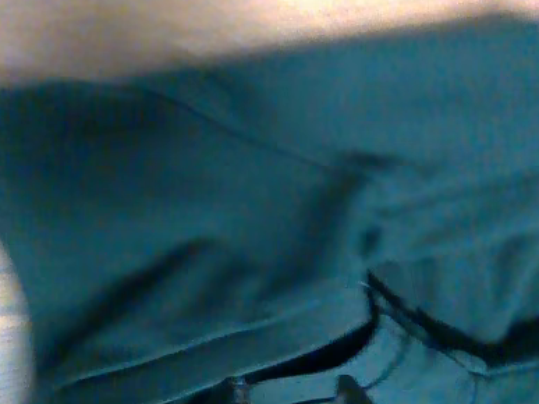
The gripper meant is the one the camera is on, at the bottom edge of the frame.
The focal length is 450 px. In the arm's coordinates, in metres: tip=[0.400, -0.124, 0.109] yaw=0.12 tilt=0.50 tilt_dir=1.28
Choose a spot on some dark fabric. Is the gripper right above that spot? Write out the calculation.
Dark fabric: at (477, 160)
Going straight down, the gripper lands at: (228, 316)
Gap right in the picture ≈ 0.127 m
Gap up in the picture ≈ 0.073 m
Picture right, in the arm's axes = (cos(yaw), sin(yaw)) = (cos(0.12), sin(0.12)) = (0.993, 0.120)
Picture up, in the arm's axes = (-sin(yaw), cos(yaw)) = (-0.120, 0.993)
Move = gap right * picture right + gap up * picture up = 0.127 * (0.993, 0.120) + 0.073 * (-0.120, 0.993) = (0.117, 0.088) m
Goal = tip + move = (0.400, -0.124) + (0.117, 0.088) = (0.517, -0.036) m
Distance to move = sqrt(0.117^2 + 0.088^2) = 0.146 m
Lined up (within 0.02 m)? 0.146 >= 0.02, so no
